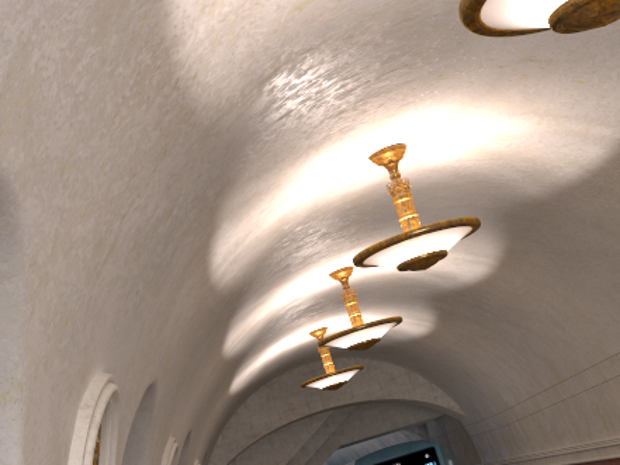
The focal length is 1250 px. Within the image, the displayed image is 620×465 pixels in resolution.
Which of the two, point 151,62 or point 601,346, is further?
point 601,346

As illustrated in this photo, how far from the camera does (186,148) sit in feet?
19.9

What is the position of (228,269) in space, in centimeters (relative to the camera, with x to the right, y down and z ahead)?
(-65, 30, 998)

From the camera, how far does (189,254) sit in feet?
26.3

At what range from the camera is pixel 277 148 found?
781 centimetres

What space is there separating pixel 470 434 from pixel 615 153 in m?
15.3

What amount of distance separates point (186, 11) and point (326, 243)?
773 centimetres

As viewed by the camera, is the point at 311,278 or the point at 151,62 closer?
the point at 151,62

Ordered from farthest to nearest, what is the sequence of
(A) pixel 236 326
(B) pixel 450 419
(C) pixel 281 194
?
(B) pixel 450 419, (A) pixel 236 326, (C) pixel 281 194

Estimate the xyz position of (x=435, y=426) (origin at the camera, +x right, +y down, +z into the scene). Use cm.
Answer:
(289, 448, 2855)

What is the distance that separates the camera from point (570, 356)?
51.0ft

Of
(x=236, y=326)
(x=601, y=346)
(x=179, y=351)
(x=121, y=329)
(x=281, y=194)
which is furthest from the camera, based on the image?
(x=601, y=346)

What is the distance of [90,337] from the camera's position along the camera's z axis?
5973 millimetres

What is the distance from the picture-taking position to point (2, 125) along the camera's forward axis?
11.4ft

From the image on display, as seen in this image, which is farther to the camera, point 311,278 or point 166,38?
point 311,278

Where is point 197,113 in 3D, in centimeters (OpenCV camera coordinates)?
(-52, -55, 581)

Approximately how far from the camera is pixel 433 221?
492 inches

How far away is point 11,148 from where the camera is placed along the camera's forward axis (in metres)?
3.65

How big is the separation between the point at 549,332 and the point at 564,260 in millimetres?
2880

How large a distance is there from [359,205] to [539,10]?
655cm

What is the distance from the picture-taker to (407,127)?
9.07 metres

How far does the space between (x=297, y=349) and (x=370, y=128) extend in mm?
12041

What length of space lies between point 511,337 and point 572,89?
8758 millimetres
